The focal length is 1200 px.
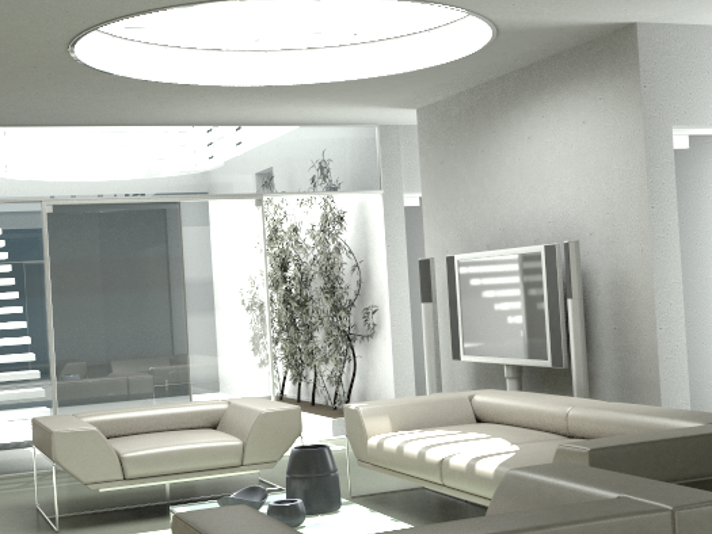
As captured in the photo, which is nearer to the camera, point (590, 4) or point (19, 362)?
point (590, 4)

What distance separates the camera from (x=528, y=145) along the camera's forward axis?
26.6ft

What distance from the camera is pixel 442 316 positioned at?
31.3ft

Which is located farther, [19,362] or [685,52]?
[19,362]

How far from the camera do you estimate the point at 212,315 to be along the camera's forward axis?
9.95m

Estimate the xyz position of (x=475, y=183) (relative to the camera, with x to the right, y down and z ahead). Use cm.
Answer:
(89, -62, 888)

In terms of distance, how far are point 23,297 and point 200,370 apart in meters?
1.50

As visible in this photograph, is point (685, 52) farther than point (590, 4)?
Yes

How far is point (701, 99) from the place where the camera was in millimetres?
7013

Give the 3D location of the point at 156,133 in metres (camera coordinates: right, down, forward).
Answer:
(-1.62, -1.09, 9.88)

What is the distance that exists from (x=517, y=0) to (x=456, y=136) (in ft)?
9.75

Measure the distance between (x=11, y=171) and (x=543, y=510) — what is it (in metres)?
6.95

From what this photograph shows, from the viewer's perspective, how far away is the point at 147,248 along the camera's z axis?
32.1ft

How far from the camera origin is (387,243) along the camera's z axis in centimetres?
1057

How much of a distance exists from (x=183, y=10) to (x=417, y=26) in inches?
63.5

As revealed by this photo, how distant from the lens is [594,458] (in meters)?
4.70

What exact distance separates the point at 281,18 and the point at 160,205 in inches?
109

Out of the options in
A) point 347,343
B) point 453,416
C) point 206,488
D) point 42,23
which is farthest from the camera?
point 347,343

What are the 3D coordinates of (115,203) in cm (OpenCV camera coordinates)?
(-191, -50, 970)

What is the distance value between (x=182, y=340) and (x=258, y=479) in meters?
1.91

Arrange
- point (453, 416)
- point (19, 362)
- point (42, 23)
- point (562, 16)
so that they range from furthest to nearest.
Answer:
point (19, 362) > point (453, 416) > point (562, 16) > point (42, 23)

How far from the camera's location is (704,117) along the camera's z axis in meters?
7.01

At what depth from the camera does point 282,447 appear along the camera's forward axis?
7.28 metres
